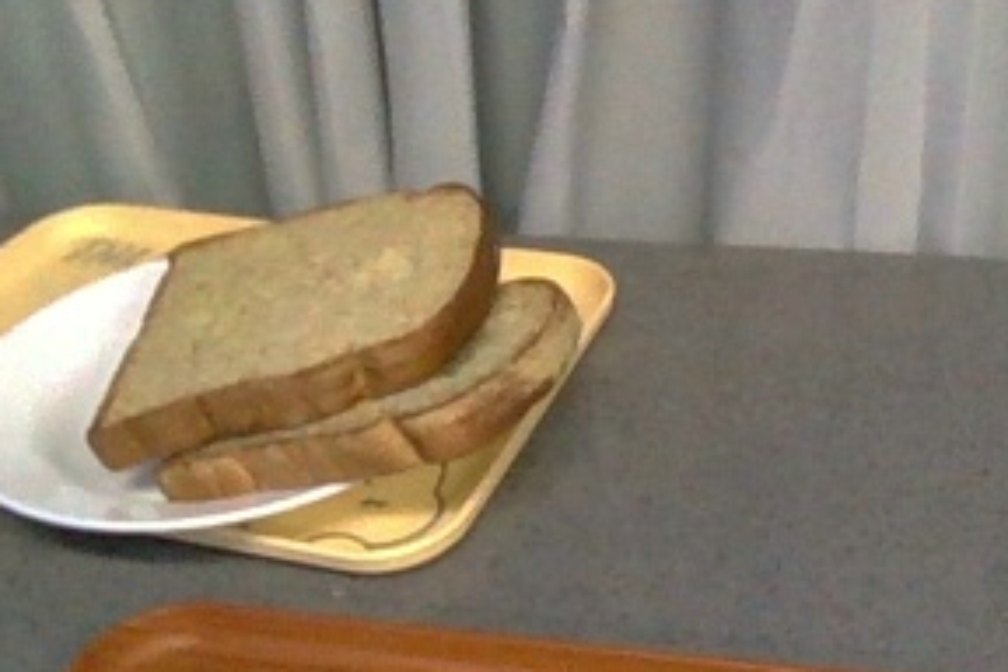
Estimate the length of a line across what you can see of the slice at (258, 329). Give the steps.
True size ≈ 14.2 cm
Endpoints: (119, 365), (496, 268)
Size in pixels = √((496 - 119)² + (365 - 268)²) = 389 px
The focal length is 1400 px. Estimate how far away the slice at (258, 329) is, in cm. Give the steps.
Distance = focal length · true size / size in pixels = 1400 · 14.2 / 389 = 51.1 cm
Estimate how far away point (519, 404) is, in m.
0.481
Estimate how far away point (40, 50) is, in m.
0.711
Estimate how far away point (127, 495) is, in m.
0.515
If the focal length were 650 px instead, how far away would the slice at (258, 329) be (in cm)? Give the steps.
Distance = focal length · true size / size in pixels = 650 · 14.2 / 389 = 23.7 cm
